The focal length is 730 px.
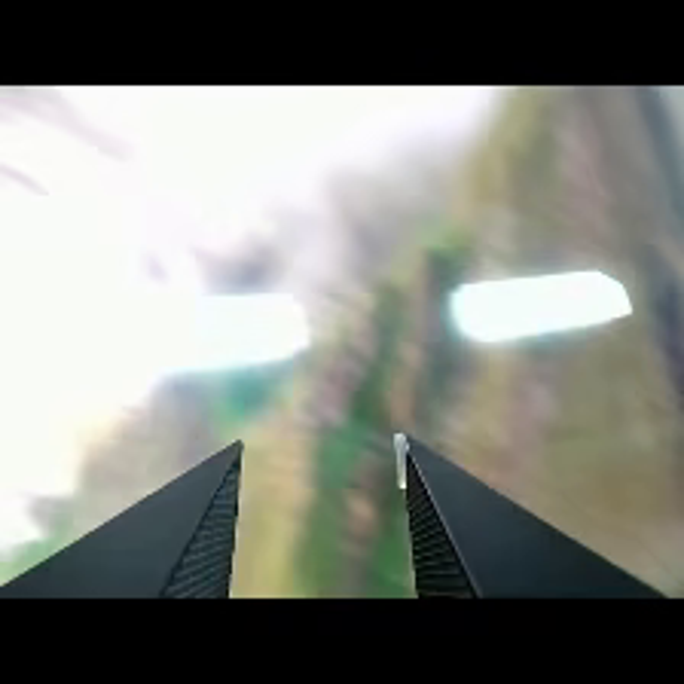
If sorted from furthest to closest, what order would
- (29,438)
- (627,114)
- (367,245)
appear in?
(627,114) > (367,245) > (29,438)

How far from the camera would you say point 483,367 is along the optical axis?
0.55 m

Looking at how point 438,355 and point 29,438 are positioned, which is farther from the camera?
point 438,355

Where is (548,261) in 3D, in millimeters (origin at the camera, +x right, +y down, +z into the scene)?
(189, -77, 606)

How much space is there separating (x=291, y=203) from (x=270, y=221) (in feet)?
0.07

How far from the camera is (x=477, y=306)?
55.4cm

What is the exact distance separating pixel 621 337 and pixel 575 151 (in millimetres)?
171

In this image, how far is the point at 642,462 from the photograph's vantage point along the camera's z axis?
2.085 feet

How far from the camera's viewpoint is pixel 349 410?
1.560ft

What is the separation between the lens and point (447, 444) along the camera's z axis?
1.691ft

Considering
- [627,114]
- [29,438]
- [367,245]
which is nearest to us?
[29,438]

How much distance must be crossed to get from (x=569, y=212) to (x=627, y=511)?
10.15 inches

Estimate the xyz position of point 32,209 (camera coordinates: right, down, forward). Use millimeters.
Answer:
(-148, -75, 378)

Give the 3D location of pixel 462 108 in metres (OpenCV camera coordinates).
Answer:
(0.114, -0.195, 0.581)

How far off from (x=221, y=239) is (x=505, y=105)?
307 mm

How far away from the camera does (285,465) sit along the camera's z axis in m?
0.44

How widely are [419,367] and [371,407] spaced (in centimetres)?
5.3

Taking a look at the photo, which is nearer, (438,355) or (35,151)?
(35,151)

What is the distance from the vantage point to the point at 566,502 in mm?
572

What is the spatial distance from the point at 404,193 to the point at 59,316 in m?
0.27

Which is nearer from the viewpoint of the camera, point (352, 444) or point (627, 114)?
point (352, 444)

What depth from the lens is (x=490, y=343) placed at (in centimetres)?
55.8

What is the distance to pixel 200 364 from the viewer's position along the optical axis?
42.2 cm
